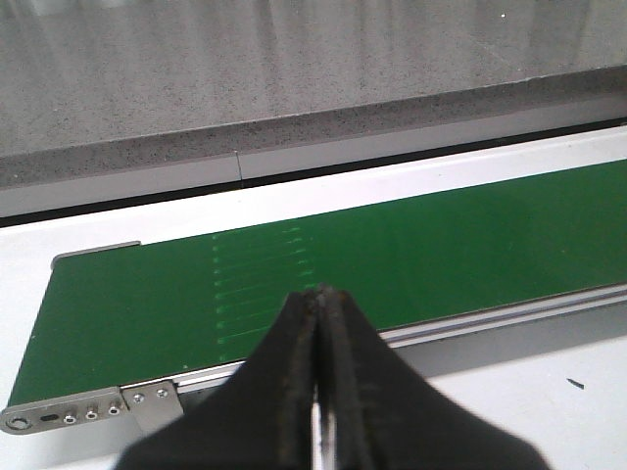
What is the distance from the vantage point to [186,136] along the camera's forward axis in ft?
1.86

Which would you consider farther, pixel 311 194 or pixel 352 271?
pixel 311 194

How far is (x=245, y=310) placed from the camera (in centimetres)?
37.5

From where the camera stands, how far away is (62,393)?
1.076ft

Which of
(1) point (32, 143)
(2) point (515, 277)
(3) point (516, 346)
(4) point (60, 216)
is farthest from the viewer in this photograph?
(4) point (60, 216)

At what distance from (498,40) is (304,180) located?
37.2cm

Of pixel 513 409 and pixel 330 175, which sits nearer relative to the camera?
pixel 513 409

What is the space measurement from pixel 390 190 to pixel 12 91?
0.55 metres

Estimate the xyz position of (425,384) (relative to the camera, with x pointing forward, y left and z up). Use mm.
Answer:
(76, -17, -27)

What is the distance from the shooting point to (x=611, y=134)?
0.67 metres

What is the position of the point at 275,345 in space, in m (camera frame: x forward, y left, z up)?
(0.091, 0.007, -0.025)

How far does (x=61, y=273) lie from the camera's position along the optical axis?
0.42m

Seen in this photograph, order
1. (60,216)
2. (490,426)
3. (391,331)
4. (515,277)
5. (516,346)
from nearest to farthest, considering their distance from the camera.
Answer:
1. (490,426)
2. (391,331)
3. (515,277)
4. (516,346)
5. (60,216)

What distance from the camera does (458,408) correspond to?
0.07 metres

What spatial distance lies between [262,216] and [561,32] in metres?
0.54

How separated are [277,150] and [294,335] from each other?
20.78 inches

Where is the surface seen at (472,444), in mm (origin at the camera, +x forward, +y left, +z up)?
(60, -20, -29)

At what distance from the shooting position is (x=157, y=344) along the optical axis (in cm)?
35.5

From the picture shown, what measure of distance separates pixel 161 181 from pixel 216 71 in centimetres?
19.5

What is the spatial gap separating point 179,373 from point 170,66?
530mm

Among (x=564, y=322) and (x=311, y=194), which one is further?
(x=311, y=194)

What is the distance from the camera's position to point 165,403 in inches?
13.45

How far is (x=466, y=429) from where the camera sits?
0.209 feet
